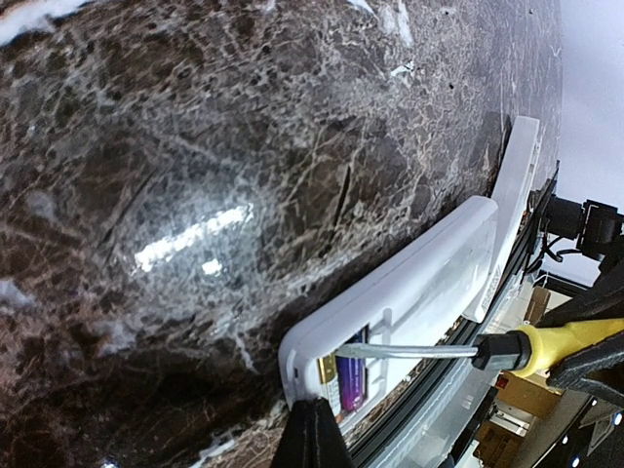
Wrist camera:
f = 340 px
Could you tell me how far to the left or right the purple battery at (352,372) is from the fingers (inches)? Right 0.5 in
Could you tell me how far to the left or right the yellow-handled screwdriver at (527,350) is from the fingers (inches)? Right 2.8 in
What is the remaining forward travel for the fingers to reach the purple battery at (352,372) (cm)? 1.0 cm
